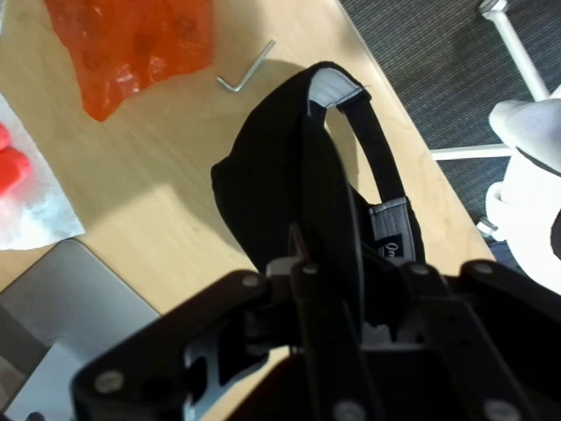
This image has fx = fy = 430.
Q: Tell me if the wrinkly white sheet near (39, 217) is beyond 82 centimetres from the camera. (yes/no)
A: No.
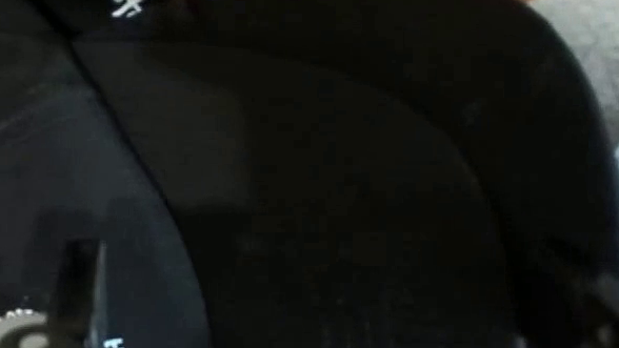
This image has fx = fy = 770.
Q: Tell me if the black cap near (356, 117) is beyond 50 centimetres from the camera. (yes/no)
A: No.
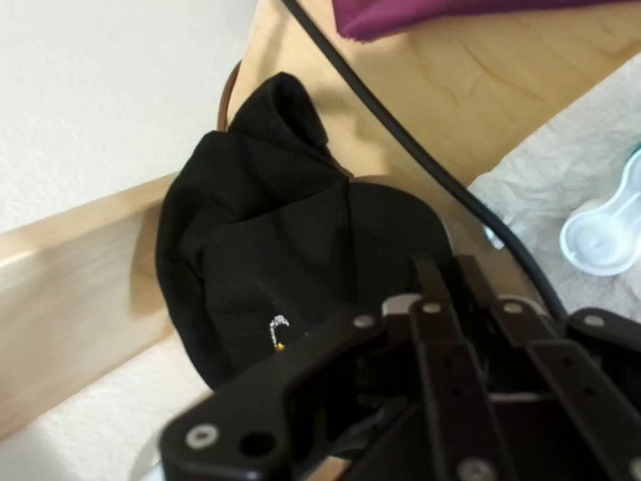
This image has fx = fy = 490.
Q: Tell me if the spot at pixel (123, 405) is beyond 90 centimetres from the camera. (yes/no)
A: No.
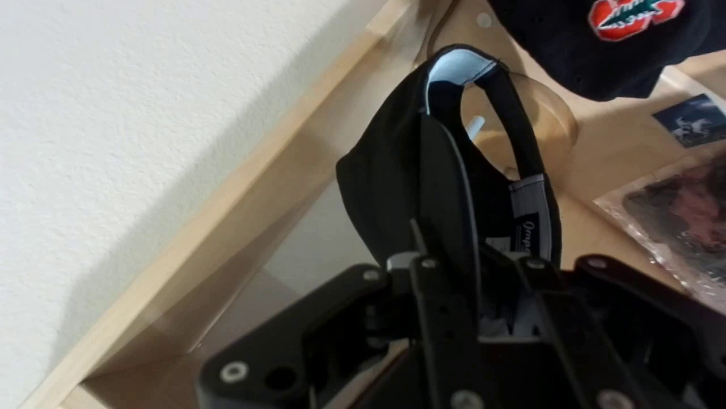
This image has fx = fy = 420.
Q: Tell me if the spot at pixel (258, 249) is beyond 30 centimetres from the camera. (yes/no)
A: Yes.
